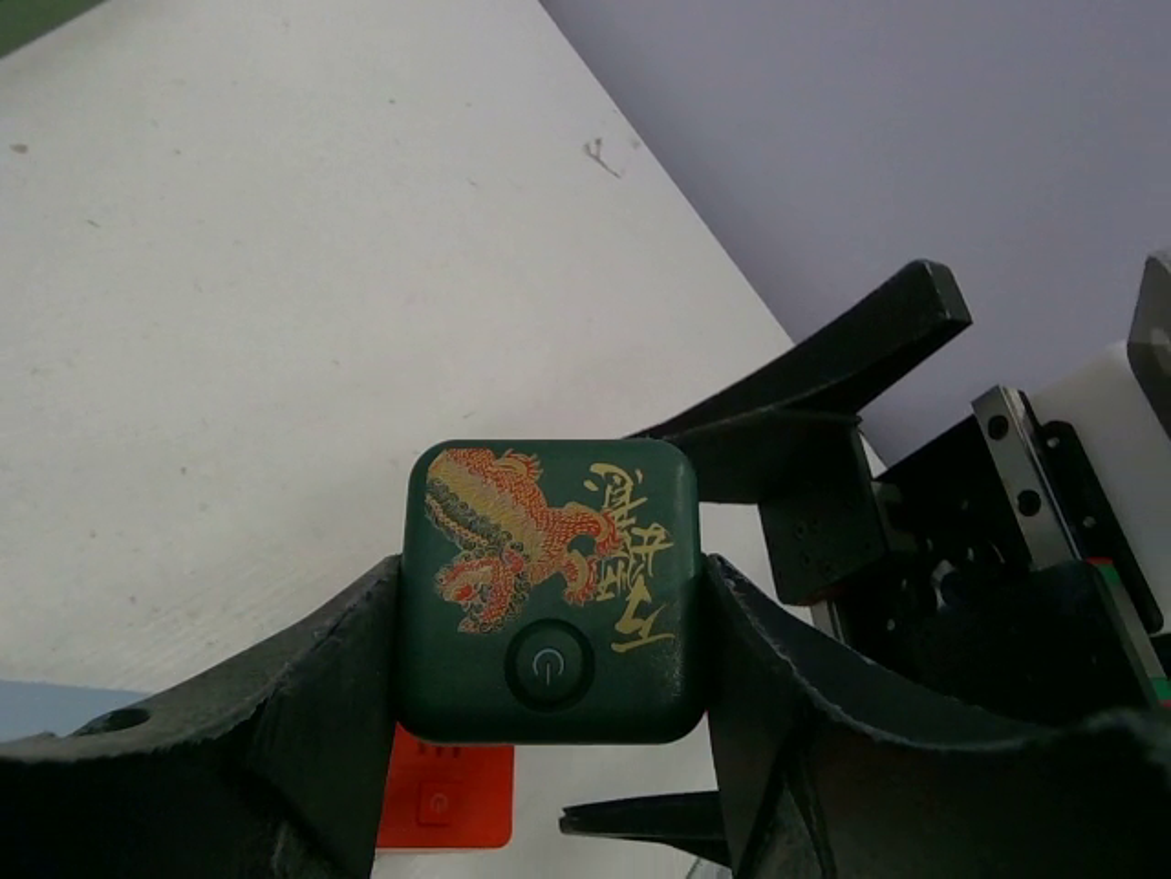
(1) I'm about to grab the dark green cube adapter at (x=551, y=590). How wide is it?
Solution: 2 inches.
